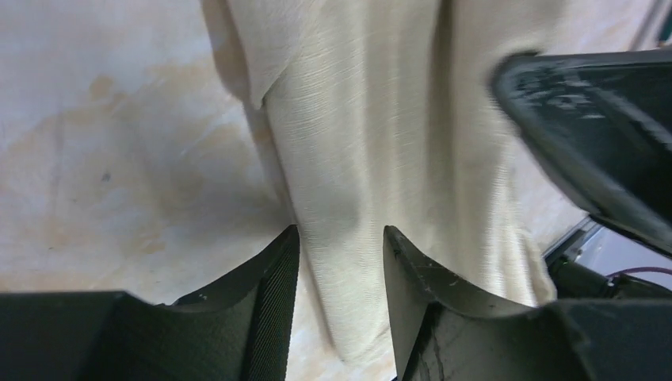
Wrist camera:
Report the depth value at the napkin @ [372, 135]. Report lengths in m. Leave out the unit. 0.159
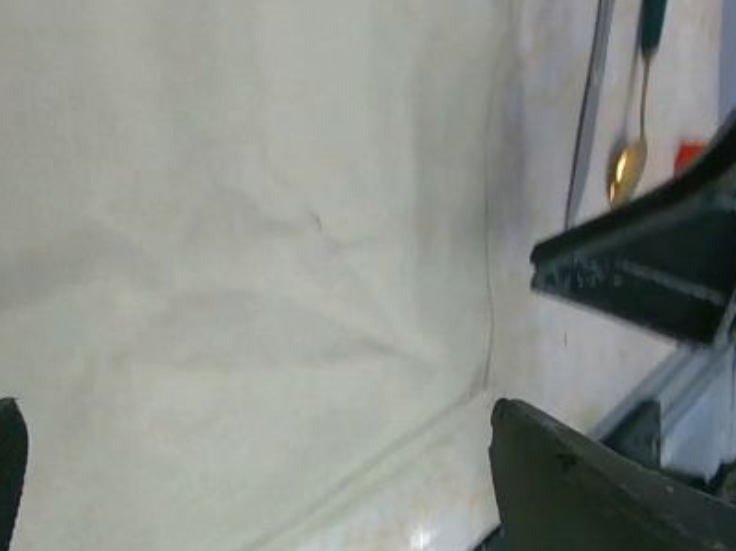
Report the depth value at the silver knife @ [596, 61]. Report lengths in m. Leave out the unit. 0.523
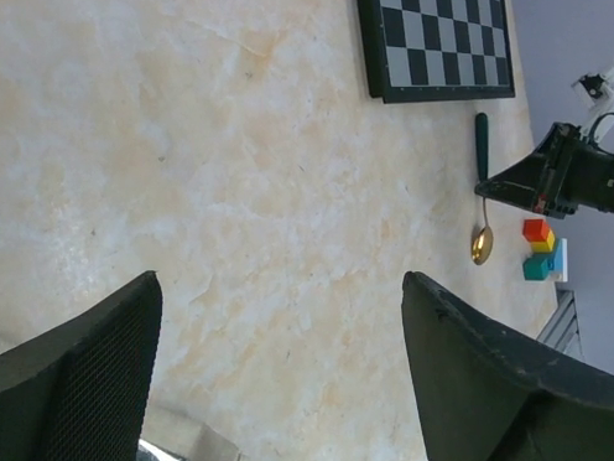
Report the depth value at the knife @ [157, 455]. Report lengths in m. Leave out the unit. 0.299
